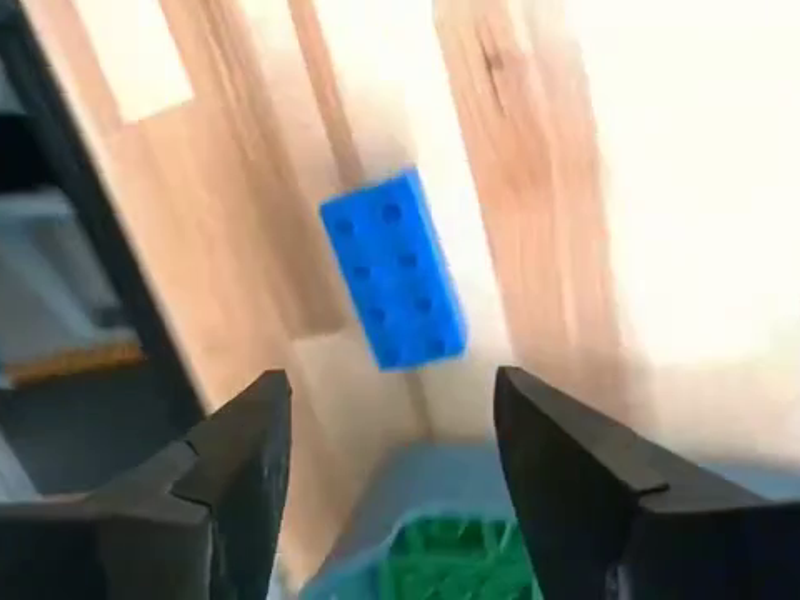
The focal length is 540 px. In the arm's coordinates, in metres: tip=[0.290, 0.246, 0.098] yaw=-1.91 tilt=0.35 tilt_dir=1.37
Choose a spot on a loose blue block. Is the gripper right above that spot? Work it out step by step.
Loose blue block: pixel (395, 287)
Where the gripper would land: (449, 266)
Error right in the image ≈ -0.016 m
Error up in the image ≈ -0.008 m
Image right, in the arm's axes = (cos(yaw), sin(yaw)) = (cos(-1.91), sin(-1.91)) = (-0.333, -0.943)
Image up, in the arm's axes = (-sin(yaw), cos(yaw)) = (0.943, -0.333)
Move = error right × image right + error up × image up = -0.016 × (-0.333, -0.943) + (-0.008) × (0.943, -0.333) = (-0.002, 0.018) m
Goal = tip + move = (0.290, 0.246) + (-0.002, 0.018) = (0.288, 0.264) m
Distance to move = √((-0.002)² + 0.018²) = 0.018 m
Lined up (within 0.02 m)? 0.018 < 0.02, so yes
